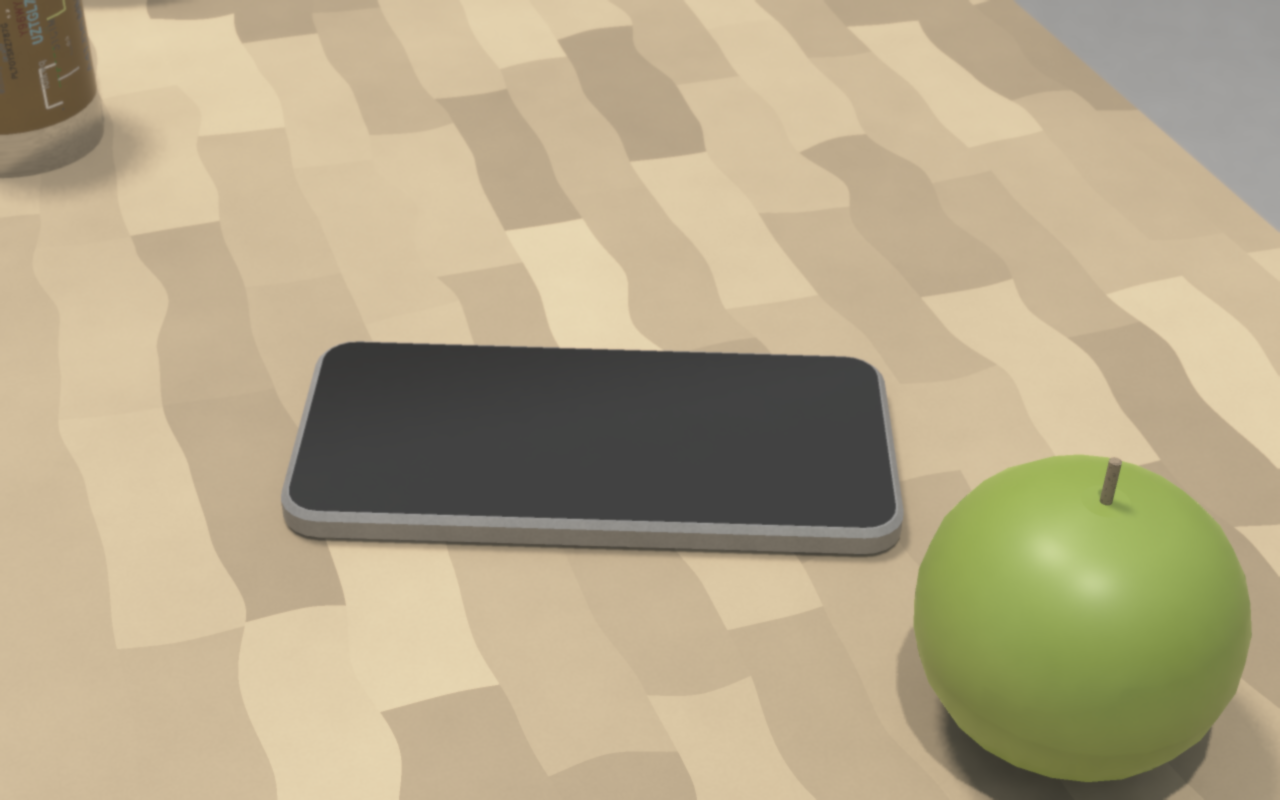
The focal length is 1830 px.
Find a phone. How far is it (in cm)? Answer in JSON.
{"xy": [595, 449], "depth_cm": 45.3}
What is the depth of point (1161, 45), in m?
2.097
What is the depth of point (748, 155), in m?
0.586
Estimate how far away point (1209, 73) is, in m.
2.045
